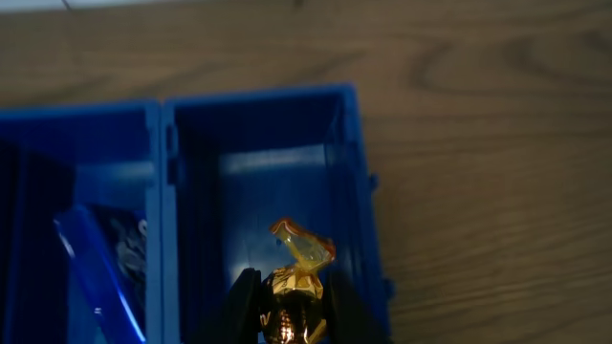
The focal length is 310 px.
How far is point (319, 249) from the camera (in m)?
0.093
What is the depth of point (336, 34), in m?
0.267
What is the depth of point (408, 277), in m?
0.225
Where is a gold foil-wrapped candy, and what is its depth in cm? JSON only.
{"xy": [292, 319], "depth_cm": 7.9}
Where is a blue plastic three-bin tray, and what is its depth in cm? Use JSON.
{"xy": [226, 162], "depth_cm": 22.8}
